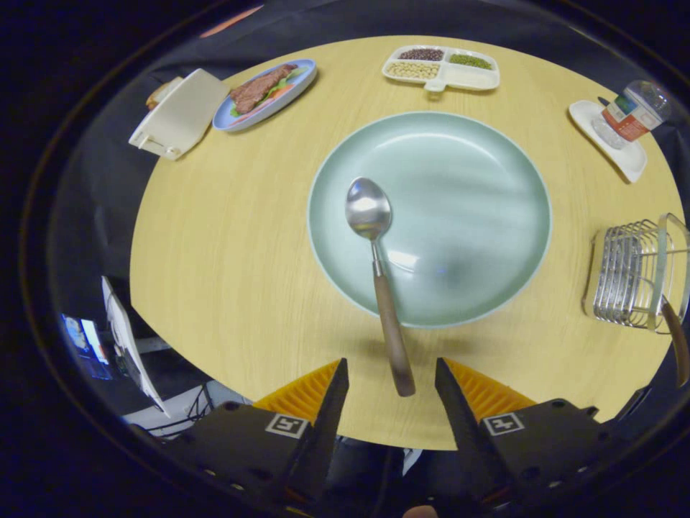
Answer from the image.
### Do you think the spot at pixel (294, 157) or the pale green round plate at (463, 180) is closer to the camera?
pale green round plate at (463, 180)

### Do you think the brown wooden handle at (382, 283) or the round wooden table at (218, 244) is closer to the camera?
brown wooden handle

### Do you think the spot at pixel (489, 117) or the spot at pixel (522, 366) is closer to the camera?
spot at pixel (522, 366)

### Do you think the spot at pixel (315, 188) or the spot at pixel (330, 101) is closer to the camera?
spot at pixel (315, 188)

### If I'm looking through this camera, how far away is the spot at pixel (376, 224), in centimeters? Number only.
18.8

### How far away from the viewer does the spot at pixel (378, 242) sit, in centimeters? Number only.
19.1

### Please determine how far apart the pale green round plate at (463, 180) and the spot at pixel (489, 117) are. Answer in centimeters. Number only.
11.4

